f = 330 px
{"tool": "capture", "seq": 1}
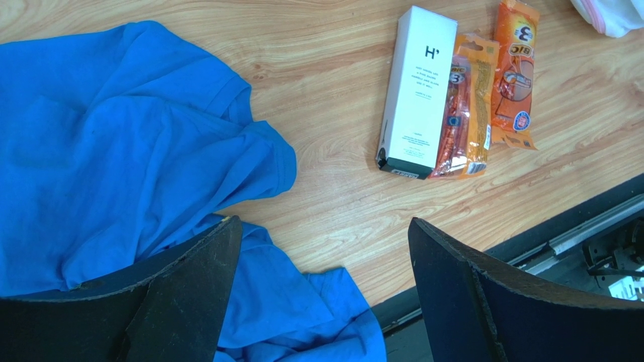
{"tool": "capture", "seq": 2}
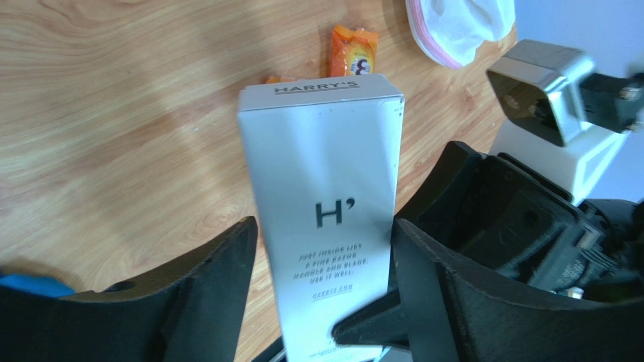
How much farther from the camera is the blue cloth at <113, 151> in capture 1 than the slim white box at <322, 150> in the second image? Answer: 149 mm.
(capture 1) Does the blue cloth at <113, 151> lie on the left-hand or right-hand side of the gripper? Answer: Left.
